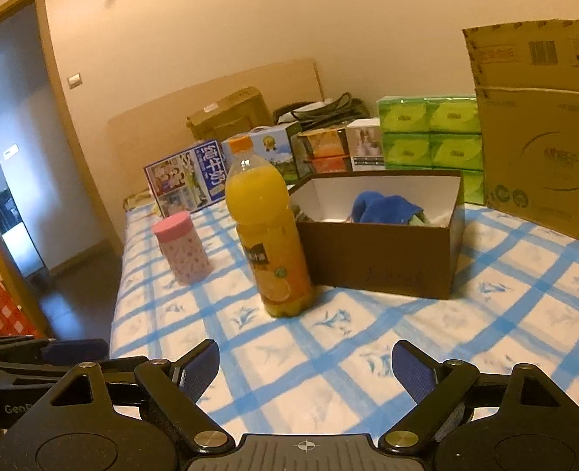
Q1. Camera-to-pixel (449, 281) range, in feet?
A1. 1.3 ft

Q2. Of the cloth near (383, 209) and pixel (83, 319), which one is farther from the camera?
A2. pixel (83, 319)

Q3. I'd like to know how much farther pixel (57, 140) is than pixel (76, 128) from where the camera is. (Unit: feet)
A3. 2.5 ft

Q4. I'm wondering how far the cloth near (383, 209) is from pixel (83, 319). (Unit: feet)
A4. 7.0 ft

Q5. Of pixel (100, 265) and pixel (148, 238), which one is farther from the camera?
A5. pixel (100, 265)

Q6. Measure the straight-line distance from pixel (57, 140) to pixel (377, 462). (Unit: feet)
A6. 10.7 ft

